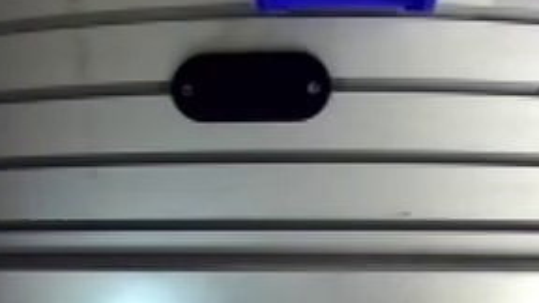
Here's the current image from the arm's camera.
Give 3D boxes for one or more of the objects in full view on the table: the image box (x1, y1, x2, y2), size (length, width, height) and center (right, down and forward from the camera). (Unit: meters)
black oval plate: [170, 52, 331, 122], [0.103, 0.041, 0.021], [-0.013, -0.043, 0.467] m

